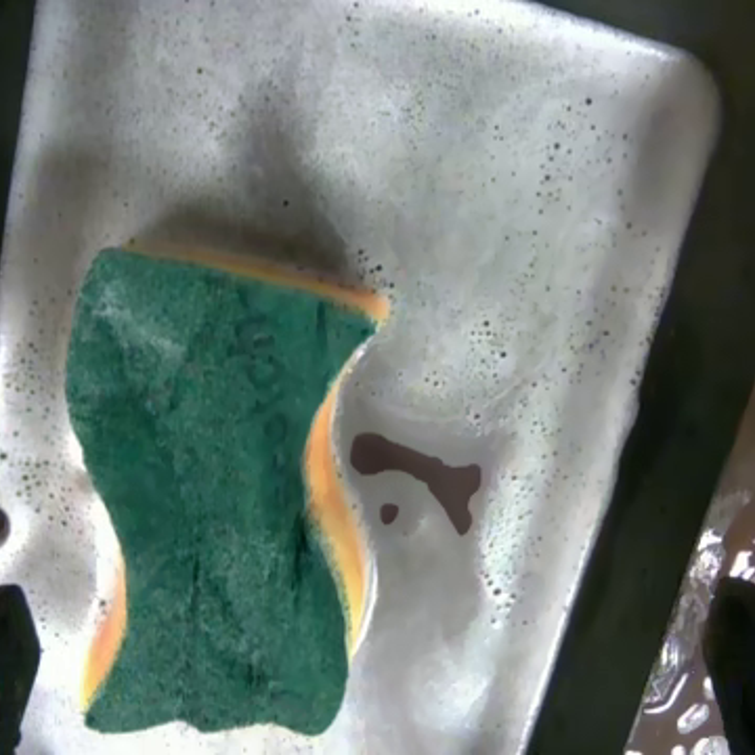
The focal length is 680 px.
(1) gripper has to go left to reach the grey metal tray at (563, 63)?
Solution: no
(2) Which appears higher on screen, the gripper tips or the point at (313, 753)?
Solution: the gripper tips
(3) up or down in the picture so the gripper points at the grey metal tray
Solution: up
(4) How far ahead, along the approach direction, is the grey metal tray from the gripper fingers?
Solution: 0.127 metres
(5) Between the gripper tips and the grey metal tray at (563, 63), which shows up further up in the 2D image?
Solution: the grey metal tray at (563, 63)
